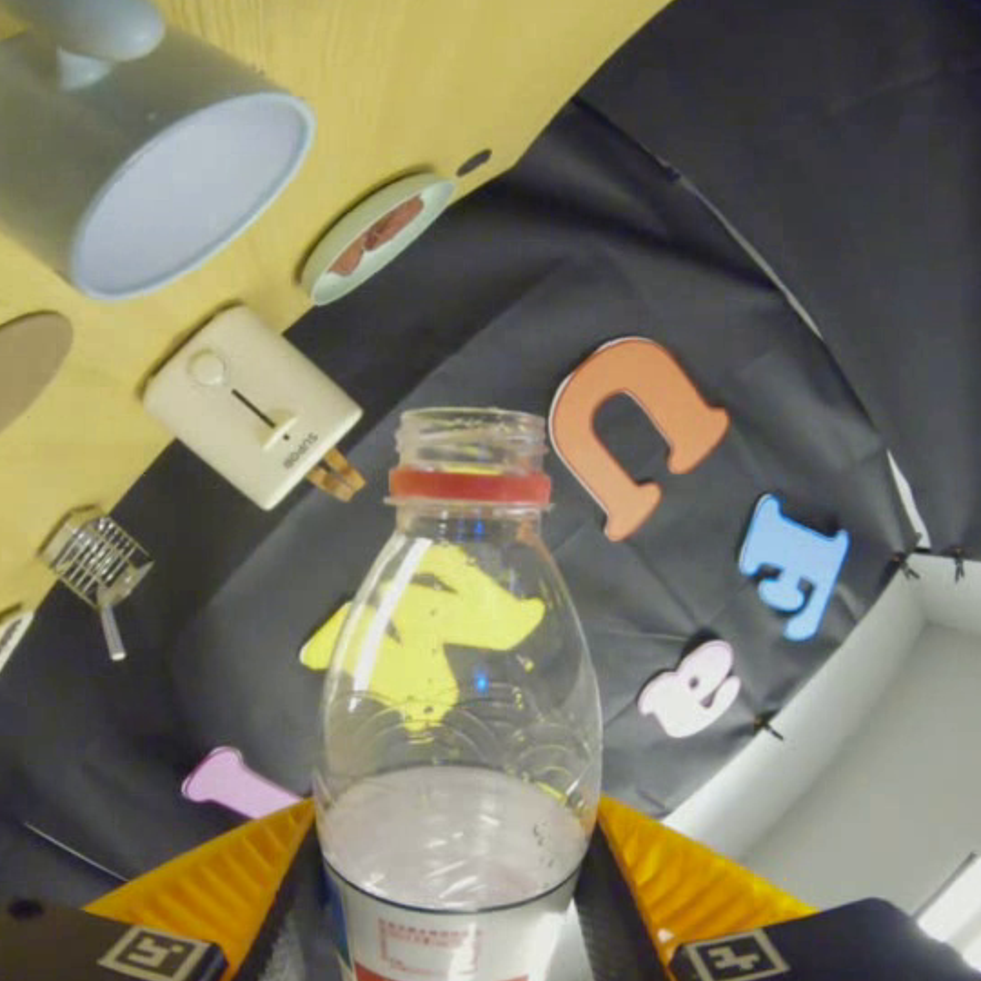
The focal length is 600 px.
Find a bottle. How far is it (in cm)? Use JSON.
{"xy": [462, 716], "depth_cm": 10.1}
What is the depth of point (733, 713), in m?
1.271
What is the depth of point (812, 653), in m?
1.278
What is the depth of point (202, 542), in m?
0.797
